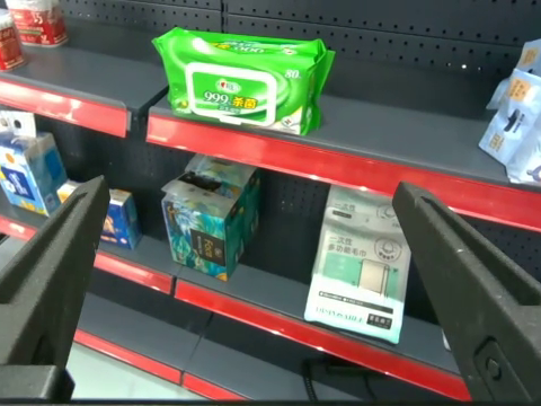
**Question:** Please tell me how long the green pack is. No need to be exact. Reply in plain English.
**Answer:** Roughly 20 cm.

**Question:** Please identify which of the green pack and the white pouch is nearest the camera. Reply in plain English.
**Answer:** The green pack is closer.

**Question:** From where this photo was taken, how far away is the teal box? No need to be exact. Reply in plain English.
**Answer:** Estimated at 67 cm.

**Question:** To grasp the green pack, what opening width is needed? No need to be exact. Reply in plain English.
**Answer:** I'd estimate 11 cm.

